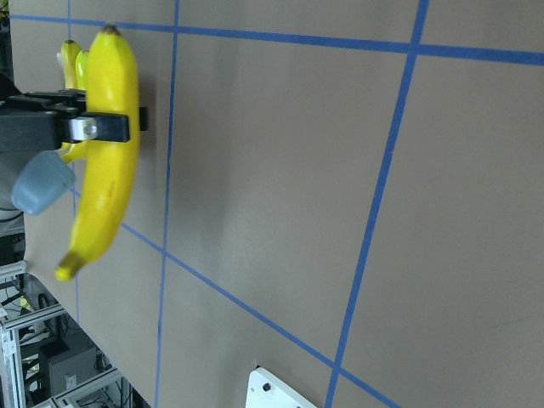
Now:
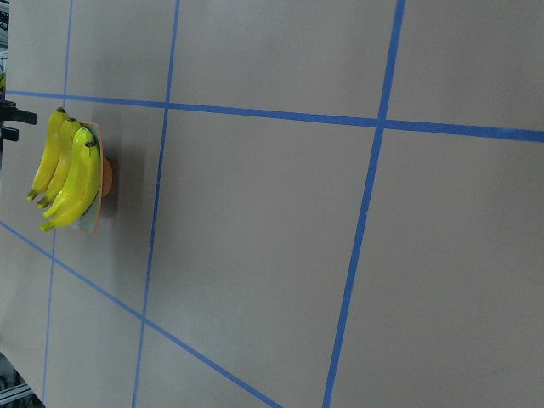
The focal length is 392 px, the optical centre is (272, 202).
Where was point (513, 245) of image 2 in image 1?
out of view
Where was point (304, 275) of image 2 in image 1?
[323, 216]
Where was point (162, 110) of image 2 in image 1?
[171, 34]
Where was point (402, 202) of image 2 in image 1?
[433, 140]
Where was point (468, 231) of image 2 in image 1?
[506, 173]
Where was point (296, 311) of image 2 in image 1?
[314, 251]
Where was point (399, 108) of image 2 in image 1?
[435, 31]
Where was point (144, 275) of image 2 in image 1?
[162, 211]
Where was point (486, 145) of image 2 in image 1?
[537, 75]
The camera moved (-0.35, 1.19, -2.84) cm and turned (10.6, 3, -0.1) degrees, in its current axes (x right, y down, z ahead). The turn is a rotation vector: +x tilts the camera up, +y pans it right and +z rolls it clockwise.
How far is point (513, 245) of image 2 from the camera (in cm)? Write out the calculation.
In image 1: out of view, so can't triangulate
Depth by eye ≈ 36.9 cm
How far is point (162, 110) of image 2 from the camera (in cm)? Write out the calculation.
In image 1: (171, 34)
Lens distortion: small
Corrected for the turn = (171, 34) rotated by (-10.6, -3, 0.1) degrees = (156, 112)
Shift in x = 156 - 162 = -6 px, too small to triangulate
Depth by eye ≈ 69.9 cm
